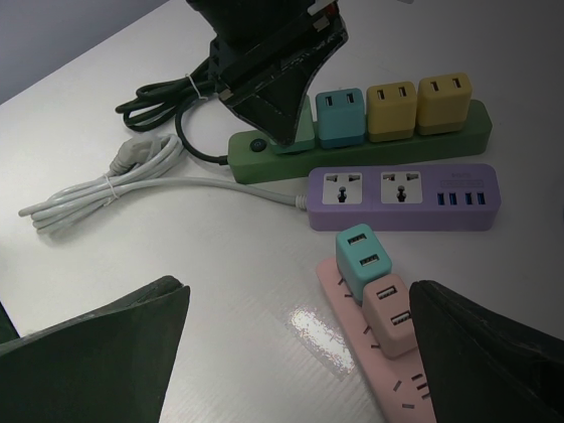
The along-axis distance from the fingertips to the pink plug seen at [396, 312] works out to 3.4 centimetres.
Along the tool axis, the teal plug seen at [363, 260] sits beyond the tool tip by 7.1 centimetres.
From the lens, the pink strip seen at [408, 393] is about 25.0 centimetres away.
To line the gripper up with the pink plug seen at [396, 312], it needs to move 5.7 centimetres to the right.
